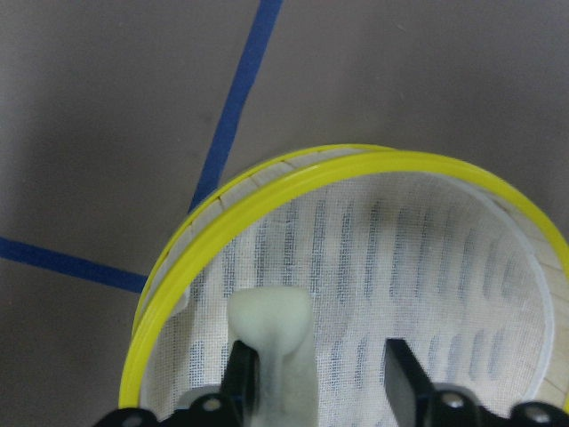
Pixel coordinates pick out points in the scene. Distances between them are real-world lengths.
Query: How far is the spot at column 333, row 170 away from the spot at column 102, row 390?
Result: ~17.4 cm
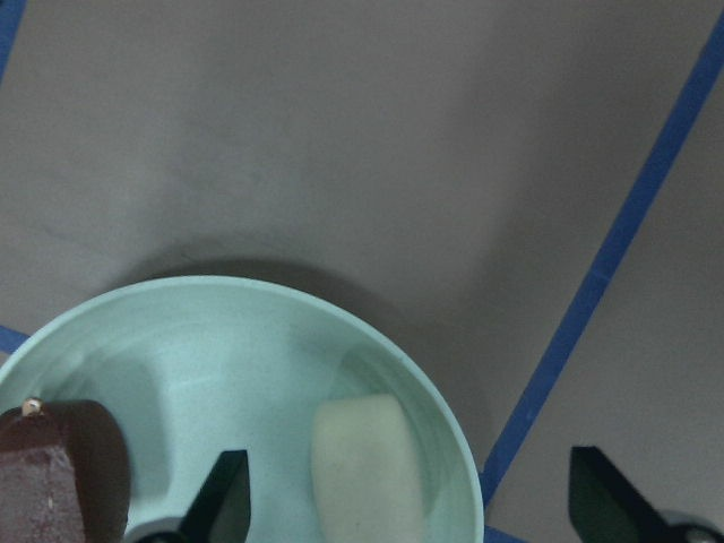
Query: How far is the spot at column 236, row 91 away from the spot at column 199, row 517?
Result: ~14.5 cm
